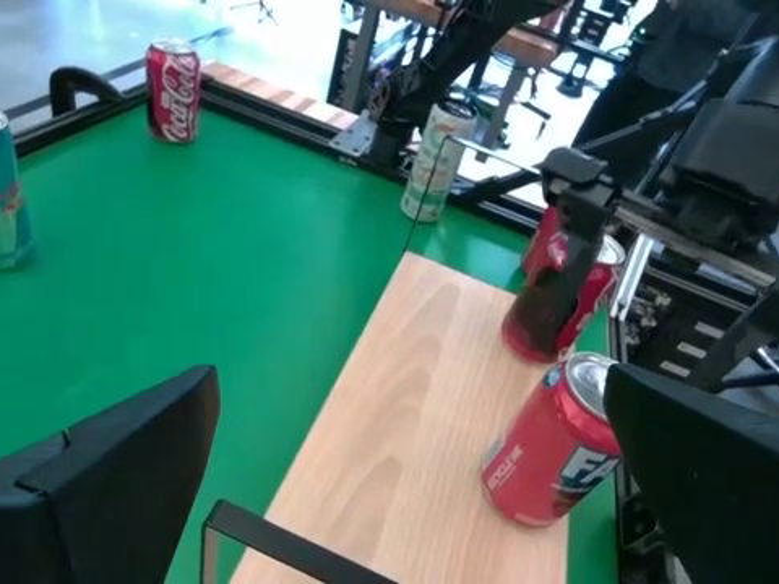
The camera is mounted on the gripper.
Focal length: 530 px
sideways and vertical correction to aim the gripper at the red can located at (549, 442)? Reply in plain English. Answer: 9.9cm to the right and 13.2cm down in the end effector's frame.
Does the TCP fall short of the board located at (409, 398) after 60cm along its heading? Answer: no
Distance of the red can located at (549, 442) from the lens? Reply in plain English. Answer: The camera is 31.1cm from the red can located at (549, 442).
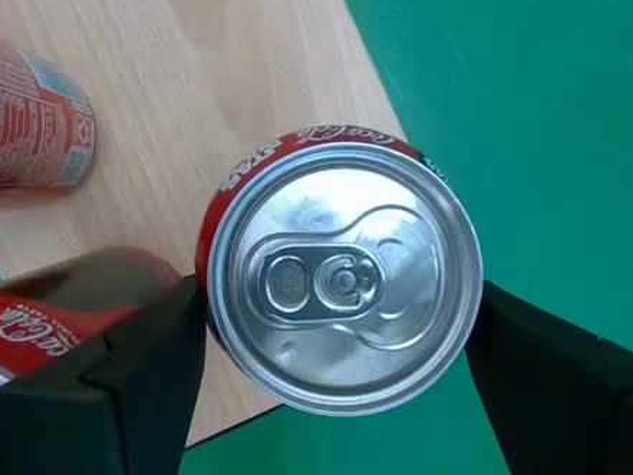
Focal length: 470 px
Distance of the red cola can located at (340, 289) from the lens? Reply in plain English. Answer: The camera is 9.4cm from the red cola can located at (340, 289).
